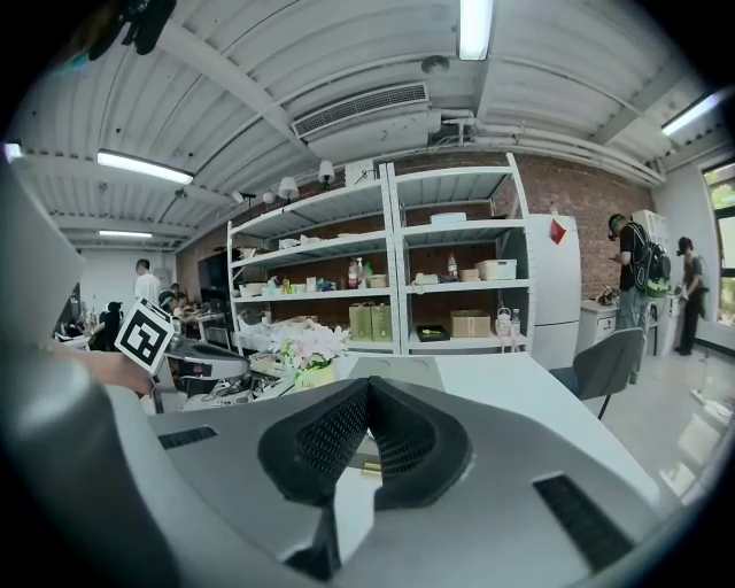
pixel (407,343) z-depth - 4 ft.
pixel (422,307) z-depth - 6 ft.
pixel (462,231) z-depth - 4 ft.
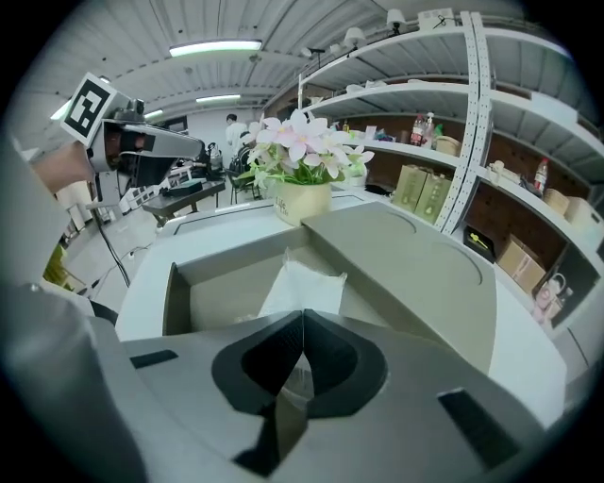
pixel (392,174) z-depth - 4 ft.
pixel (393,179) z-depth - 5 ft.
